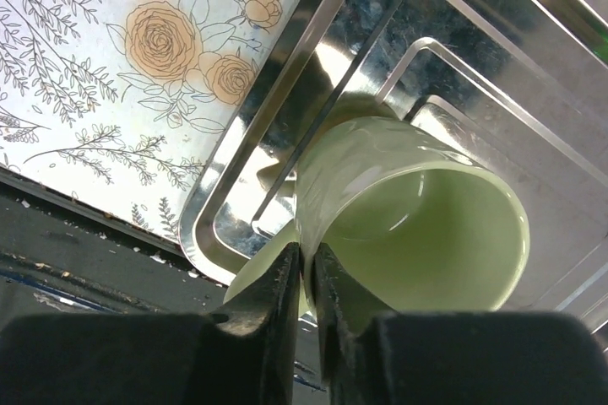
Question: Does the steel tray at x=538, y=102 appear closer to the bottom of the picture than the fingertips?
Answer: no

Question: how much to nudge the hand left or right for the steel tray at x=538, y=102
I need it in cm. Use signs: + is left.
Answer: -13.7

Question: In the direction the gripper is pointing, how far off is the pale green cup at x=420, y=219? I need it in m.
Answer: 0.049

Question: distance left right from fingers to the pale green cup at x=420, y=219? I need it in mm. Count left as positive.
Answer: -66

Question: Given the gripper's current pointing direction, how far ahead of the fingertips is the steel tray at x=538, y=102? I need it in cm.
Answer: 10.4

